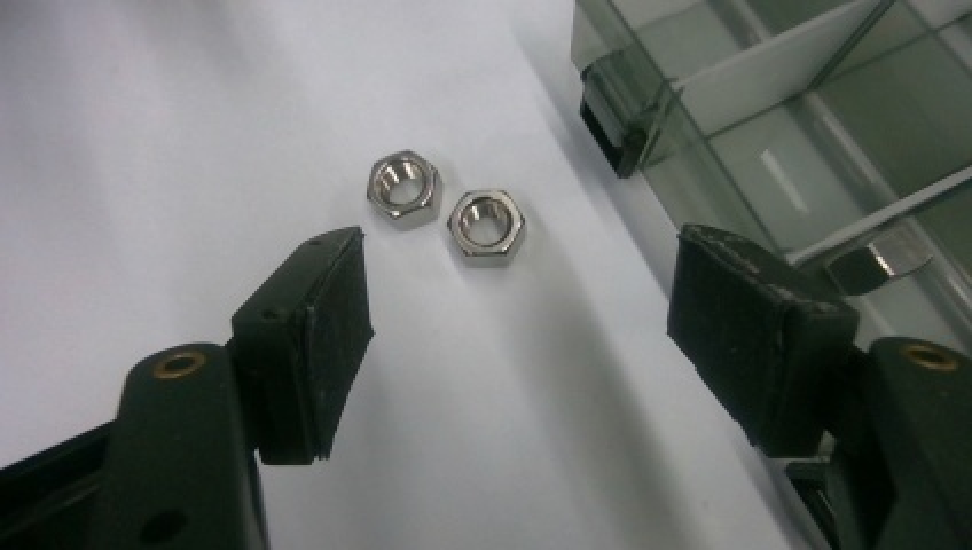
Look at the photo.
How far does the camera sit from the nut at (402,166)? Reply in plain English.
The distance from the camera to the nut at (402,166) is 6.1 in.
